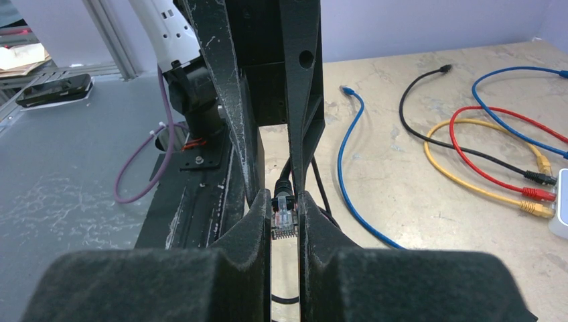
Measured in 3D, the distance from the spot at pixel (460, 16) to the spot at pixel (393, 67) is 212 mm.
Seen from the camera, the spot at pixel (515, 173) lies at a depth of 421 mm.
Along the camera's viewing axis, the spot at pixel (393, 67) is 670 mm out.
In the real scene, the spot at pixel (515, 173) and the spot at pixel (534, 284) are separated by 171 mm, point to point.
